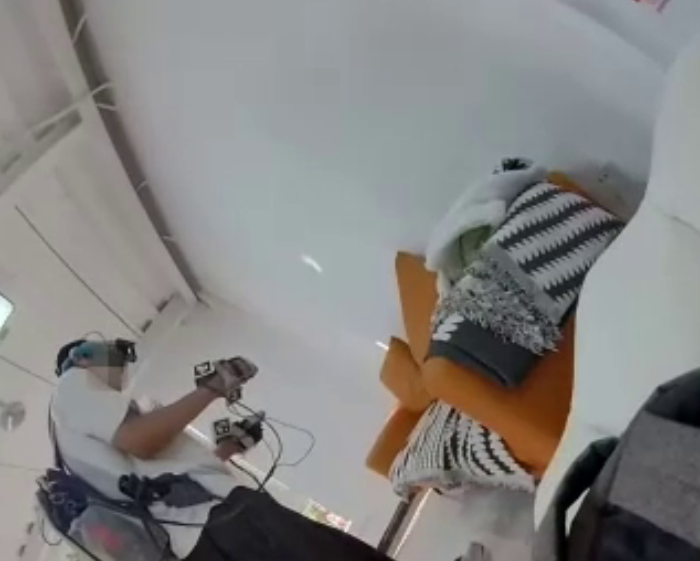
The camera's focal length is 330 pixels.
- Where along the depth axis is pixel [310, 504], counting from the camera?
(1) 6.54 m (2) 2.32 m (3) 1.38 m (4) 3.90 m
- (2)
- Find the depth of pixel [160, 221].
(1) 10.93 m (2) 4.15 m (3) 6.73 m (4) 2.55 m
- (4)
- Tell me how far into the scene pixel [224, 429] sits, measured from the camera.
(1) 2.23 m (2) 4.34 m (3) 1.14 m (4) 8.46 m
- (3)
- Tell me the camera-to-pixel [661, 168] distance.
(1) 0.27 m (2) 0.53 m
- (1)
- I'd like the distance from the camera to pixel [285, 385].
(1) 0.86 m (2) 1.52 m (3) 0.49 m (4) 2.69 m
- (4)
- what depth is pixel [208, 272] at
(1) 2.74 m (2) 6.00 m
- (1)
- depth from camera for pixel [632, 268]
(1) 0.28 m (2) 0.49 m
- (1)
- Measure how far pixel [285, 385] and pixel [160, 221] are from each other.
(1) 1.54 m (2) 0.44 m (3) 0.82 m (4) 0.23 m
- (1)
